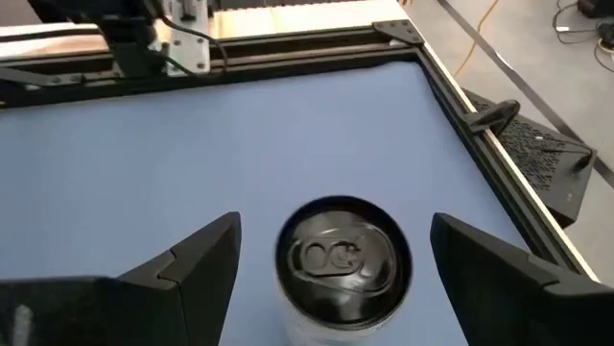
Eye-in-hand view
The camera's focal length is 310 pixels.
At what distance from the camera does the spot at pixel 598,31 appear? 206.6 cm
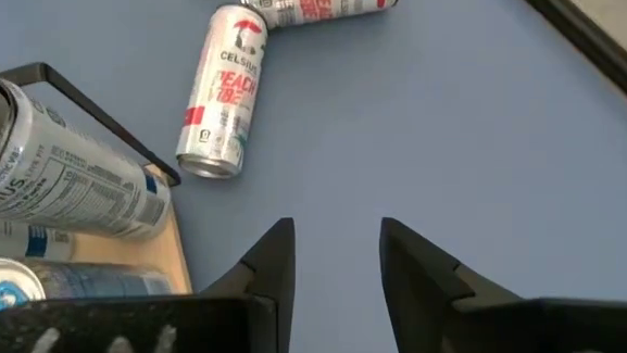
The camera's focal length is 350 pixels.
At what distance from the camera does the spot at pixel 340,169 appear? 33.1 cm
